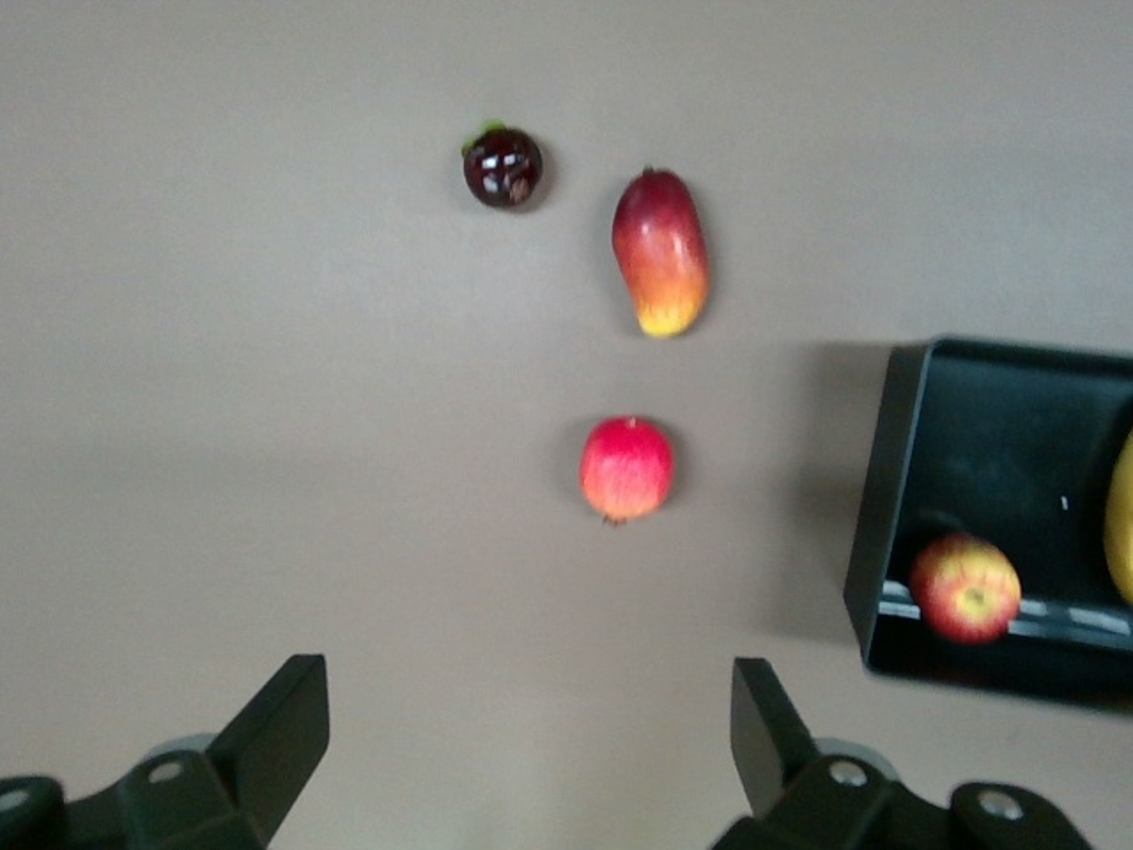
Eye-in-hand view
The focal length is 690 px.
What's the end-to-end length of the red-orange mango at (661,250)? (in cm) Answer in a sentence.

The overall length of the red-orange mango at (661,250) works out to 12.1 cm.

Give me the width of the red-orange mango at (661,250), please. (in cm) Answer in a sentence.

The real width of the red-orange mango at (661,250) is roughly 6.5 cm.

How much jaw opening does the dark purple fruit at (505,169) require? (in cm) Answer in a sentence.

For the dark purple fruit at (505,169), the width is 6.0 cm.

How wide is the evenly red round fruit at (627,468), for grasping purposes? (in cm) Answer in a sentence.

The evenly red round fruit at (627,468) is roughly 7.3 cm across.

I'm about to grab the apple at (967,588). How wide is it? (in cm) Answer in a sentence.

Side to side, the width of the apple at (967,588) is about 7.0 cm.

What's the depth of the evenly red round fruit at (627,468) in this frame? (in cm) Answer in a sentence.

The distance between the lens and the evenly red round fruit at (627,468) is 51.1 cm.

